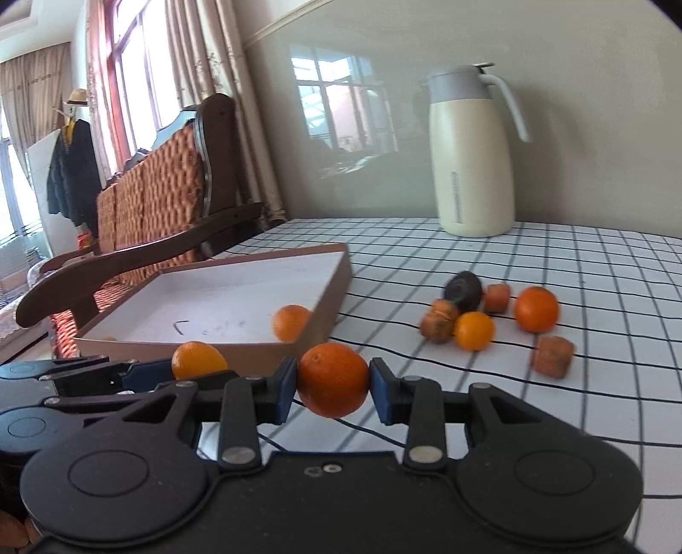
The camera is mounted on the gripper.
delta depth point <114, 175> vs point <414, 180>? -> 815 millimeters
State how much farther from the camera point <258, 207> is than point <456, 75>. -> 472 millimeters
What depth does the camera see point <334, 119> at? -> 666 millimeters
quick q: point <312, 379> farther from cam than point <120, 108>? -> no
Quick check: how far is point <120, 108> from point <114, 175>? -> 590 millimeters
